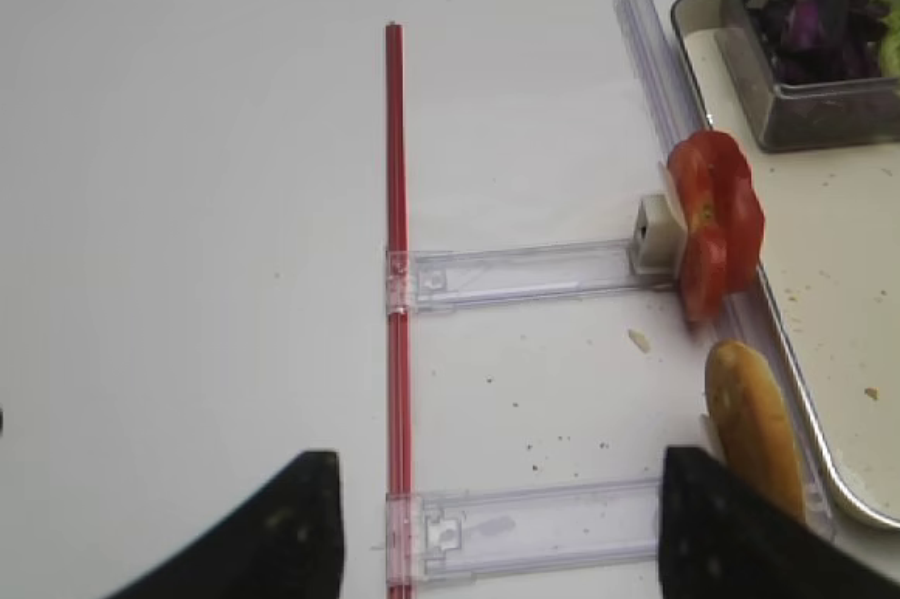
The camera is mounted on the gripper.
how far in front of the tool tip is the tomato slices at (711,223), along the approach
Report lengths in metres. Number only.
0.243
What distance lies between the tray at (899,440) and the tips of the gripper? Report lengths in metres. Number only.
0.292
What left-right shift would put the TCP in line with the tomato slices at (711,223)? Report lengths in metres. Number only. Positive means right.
+0.101
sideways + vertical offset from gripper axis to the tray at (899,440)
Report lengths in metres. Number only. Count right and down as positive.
(+0.184, +0.105)
